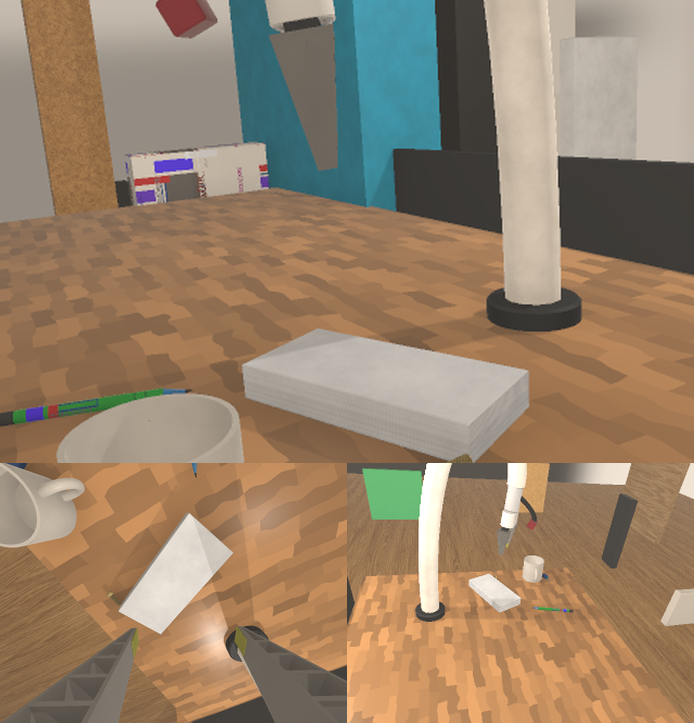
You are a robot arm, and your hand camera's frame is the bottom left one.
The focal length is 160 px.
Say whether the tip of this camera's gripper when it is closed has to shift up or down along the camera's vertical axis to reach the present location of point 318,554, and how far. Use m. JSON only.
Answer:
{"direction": "up", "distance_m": 0.098}

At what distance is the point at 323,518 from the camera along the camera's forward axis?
26.0cm

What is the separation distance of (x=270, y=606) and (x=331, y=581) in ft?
0.399

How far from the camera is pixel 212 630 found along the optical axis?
34.3cm

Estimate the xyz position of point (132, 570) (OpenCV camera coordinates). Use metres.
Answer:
(-0.071, -0.039, 0.273)

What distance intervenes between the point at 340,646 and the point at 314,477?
402 mm

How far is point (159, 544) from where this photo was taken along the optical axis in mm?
257

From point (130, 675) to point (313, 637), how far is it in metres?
1.284

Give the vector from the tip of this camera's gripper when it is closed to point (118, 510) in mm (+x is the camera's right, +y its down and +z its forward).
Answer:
(-90, -150, 121)

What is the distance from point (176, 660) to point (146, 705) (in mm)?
1463

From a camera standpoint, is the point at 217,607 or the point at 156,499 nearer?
the point at 156,499

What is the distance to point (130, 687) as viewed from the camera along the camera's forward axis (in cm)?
136.8

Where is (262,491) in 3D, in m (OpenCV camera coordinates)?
(0.132, -0.151, 0.236)

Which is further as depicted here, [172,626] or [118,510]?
[172,626]

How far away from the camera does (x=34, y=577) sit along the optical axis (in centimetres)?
90.2

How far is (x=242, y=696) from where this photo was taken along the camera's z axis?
0.456 m

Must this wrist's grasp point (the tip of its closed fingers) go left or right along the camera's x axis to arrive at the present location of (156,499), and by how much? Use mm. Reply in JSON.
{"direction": "left", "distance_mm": 34}

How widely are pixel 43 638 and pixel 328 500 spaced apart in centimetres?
147.0

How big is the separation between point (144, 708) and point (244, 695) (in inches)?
55.56

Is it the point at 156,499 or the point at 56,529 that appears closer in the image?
the point at 56,529

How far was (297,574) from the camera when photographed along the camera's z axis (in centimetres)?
30.0

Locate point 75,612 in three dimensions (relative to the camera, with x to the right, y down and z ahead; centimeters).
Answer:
(-62.4, 12.6, 101.8)

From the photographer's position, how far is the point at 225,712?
0.524m

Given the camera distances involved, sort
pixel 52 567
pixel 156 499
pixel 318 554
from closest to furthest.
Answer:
1. pixel 156 499
2. pixel 52 567
3. pixel 318 554

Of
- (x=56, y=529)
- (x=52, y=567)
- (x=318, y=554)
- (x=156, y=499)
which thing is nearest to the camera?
(x=56, y=529)

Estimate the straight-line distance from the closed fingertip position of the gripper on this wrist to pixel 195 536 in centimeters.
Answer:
16.3

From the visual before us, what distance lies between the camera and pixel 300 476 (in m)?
0.232
